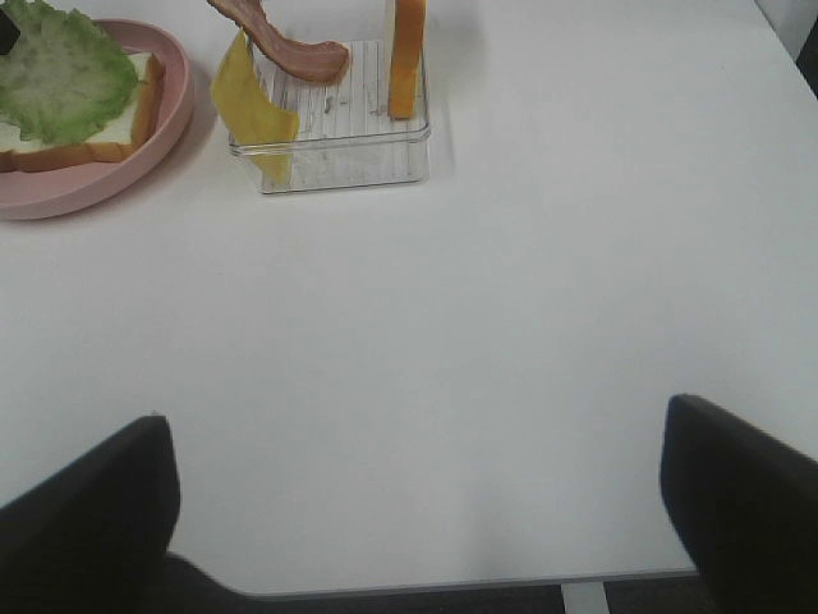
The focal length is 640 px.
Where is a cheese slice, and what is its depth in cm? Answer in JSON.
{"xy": [413, 22], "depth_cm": 41.8}
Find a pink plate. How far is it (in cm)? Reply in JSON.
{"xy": [53, 192], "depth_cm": 46.1}
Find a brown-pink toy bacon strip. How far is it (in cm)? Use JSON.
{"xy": [320, 63], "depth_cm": 51.8}
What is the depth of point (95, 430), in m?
0.355
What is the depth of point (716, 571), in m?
0.104
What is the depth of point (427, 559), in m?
0.304
